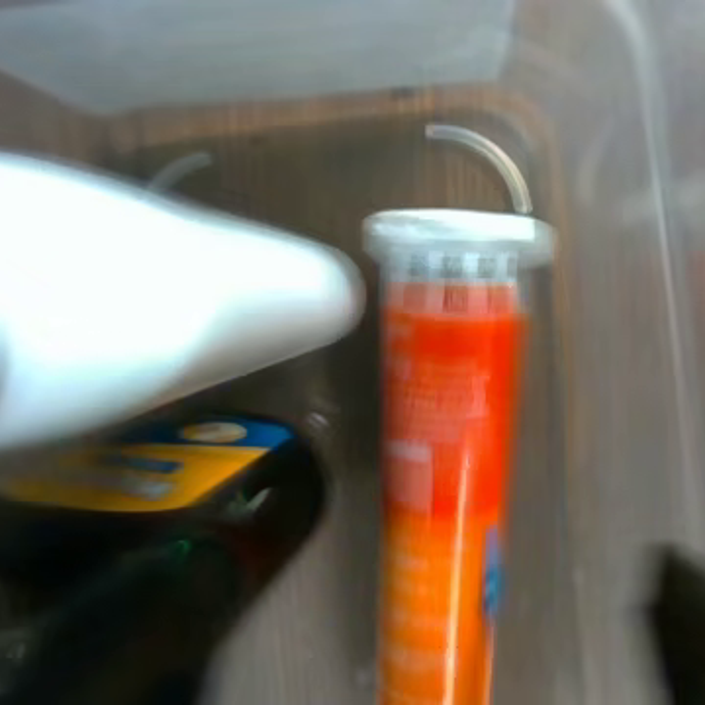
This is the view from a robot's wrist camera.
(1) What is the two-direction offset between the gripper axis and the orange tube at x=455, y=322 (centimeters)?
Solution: 0.4 right / 2.4 up
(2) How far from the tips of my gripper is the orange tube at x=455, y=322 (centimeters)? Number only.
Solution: 4.8
